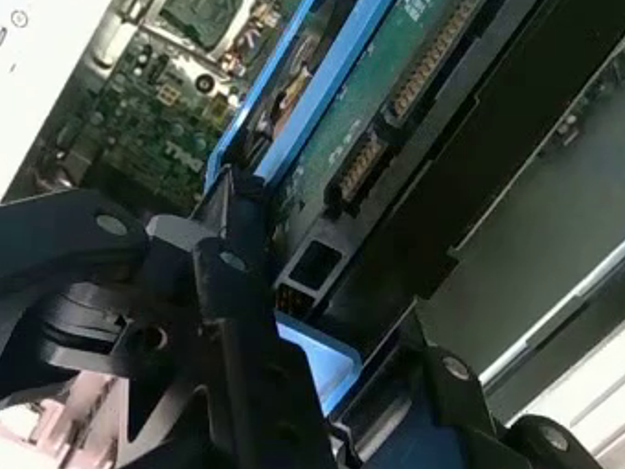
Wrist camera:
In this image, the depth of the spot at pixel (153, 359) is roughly 10.9 centimetres.
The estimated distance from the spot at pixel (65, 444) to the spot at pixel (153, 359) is 51.4 centimetres.
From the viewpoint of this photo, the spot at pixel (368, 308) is 13.0 centimetres away.
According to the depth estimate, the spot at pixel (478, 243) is 47.2 centimetres from the camera.
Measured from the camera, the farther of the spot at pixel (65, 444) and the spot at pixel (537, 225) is the spot at pixel (65, 444).
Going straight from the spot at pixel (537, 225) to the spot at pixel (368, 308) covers 31.0 centimetres.
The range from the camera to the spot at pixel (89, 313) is 10.4 centimetres.
